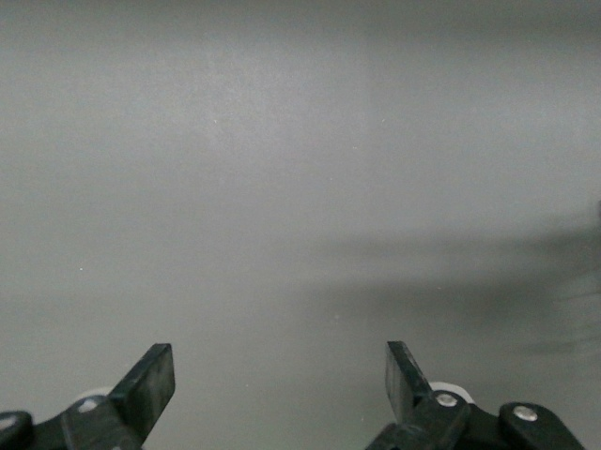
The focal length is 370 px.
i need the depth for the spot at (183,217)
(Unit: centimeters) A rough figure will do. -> Roughly 52cm from the viewpoint.
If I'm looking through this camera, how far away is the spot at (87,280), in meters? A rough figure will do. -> Its depth is about 0.55m.
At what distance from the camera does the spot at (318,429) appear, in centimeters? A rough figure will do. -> Close to 59cm.
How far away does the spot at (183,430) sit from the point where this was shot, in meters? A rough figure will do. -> The spot at (183,430) sits about 0.59m away.
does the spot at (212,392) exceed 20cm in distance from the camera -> Yes
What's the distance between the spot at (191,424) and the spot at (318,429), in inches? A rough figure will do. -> Looks like 8in.
